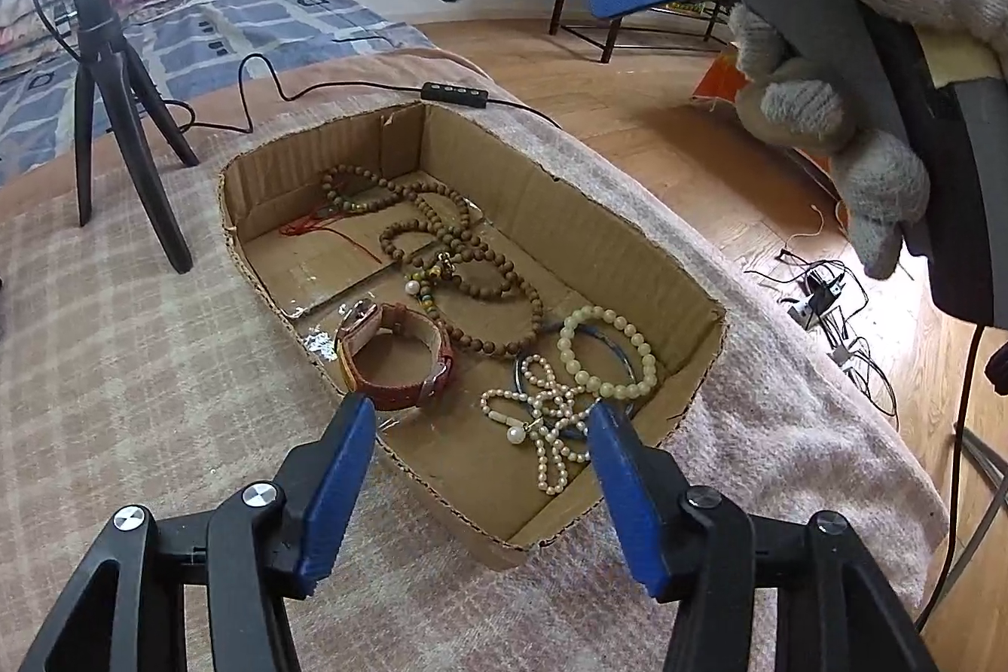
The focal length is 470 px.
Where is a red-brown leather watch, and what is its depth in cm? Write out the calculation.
Pixel: (365, 319)
Endpoints: (343, 320), (440, 390)
Size in pixels = √((440 - 343)² + (390 - 320)²) = 120 px
Real size ≈ 5.8 cm
Distance from the camera = focal length · real size / size in pixels = 470 · 5.8 / 120 = 22.7 cm
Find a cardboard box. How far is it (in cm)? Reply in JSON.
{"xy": [582, 255], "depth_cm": 27.9}
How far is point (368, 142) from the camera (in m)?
0.311
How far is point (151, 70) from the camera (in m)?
0.516
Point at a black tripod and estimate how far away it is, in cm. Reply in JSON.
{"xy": [109, 65], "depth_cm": 19.4}
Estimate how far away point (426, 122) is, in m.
0.326
